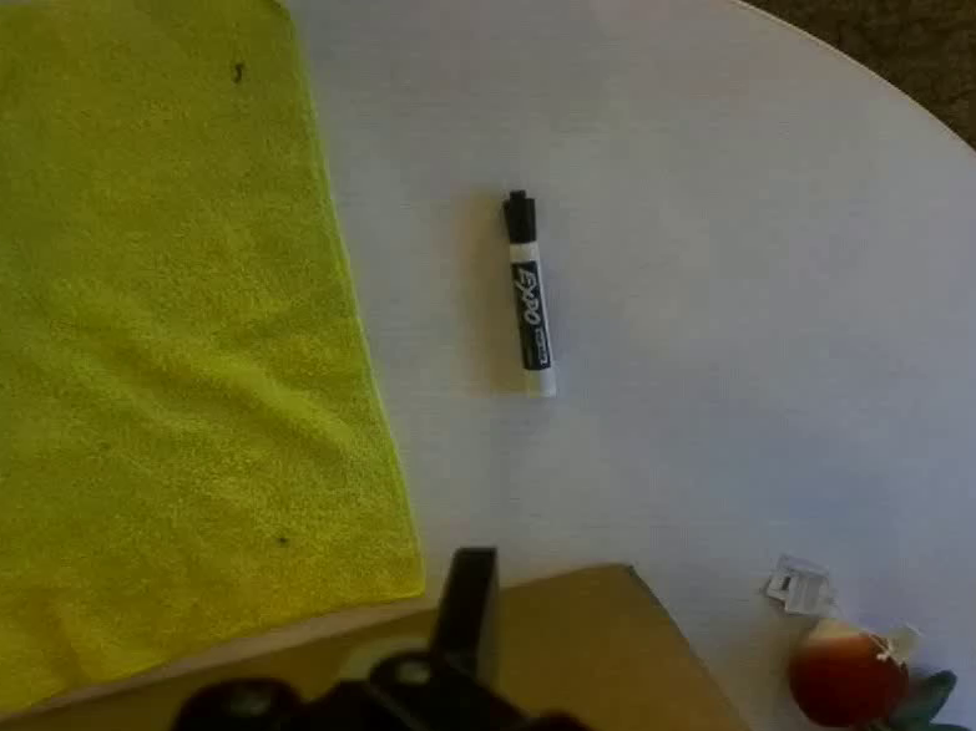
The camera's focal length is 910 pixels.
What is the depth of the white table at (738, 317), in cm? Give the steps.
Physical size ≈ 35.0 cm
Edge pixels: (608, 560), (870, 73)
Size in pixels = √((870 - 608)² + (560 - 73)²) = 553 px
Distance = focal length × physical size / size in pixels = 910 × 35.0 / 553 = 57.6 cm
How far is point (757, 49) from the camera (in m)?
0.531
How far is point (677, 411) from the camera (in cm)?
60.3
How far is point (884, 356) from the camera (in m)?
0.620
